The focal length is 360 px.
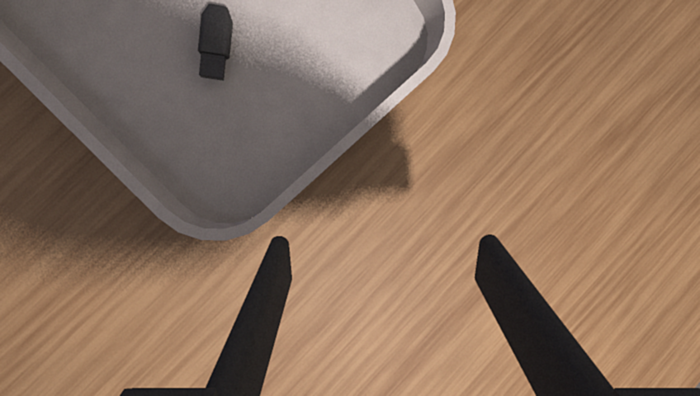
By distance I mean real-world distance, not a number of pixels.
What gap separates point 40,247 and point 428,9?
24.7cm

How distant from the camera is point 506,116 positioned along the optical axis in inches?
8.82

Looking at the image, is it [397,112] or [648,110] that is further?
[648,110]

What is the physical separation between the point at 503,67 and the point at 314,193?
0.140m

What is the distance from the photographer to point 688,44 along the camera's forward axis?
0.241 meters

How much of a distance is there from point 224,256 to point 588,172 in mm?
234

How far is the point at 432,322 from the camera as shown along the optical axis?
0.729 feet

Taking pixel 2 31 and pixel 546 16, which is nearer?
pixel 2 31

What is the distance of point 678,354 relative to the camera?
24.9 cm

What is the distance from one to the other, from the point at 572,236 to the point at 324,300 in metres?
0.166

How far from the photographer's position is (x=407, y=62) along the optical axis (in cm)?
21.0

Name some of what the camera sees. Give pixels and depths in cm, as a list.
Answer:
- tray [236,121]: 19.8 cm
- USB stick [215,41]: 18.6 cm

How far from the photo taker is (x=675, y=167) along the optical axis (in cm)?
24.3

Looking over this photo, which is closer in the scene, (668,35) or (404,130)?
(404,130)

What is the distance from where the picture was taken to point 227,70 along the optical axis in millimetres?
196

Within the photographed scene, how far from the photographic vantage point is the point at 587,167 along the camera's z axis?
0.766 ft

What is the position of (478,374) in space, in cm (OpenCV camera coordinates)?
(8.2, 11.2, 22.8)

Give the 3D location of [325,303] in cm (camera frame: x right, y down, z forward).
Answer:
(-1.4, 6.2, 21.2)
